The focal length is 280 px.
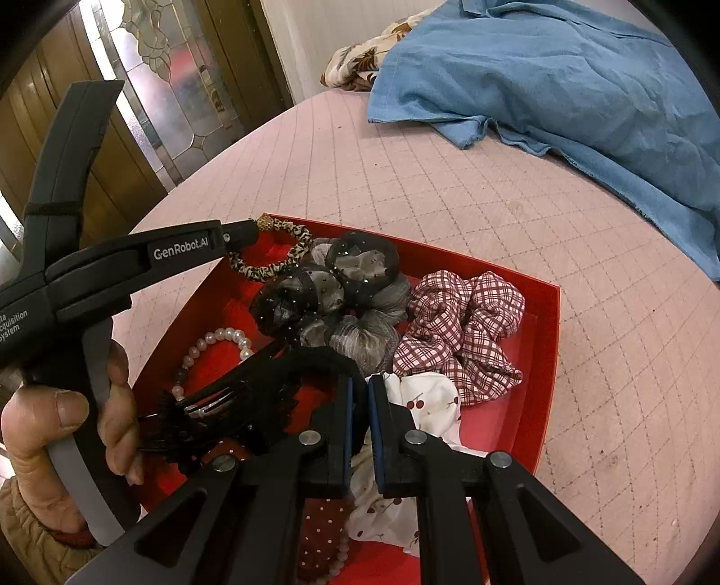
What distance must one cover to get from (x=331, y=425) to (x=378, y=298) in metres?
0.083

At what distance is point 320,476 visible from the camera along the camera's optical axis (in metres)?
0.066

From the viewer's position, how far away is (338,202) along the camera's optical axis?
10.69 inches

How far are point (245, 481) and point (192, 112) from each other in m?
0.985

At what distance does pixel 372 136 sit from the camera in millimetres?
358

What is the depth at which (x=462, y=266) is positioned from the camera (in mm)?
167

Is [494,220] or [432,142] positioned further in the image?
[432,142]

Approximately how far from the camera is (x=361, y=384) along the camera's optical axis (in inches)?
4.58

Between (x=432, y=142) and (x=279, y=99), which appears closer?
(x=432, y=142)

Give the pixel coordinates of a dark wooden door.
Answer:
[112,149]

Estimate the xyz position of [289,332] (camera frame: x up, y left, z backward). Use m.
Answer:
(-0.012, 0.036, -0.147)

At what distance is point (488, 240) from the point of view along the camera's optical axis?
0.215 m

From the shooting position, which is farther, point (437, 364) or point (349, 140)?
point (349, 140)

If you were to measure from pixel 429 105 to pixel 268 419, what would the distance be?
1.561 feet

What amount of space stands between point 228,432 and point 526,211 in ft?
1.013

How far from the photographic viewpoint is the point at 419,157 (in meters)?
0.305

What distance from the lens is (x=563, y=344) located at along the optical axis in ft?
0.507

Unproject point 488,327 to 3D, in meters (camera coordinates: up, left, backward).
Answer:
(-0.009, -0.071, -0.134)
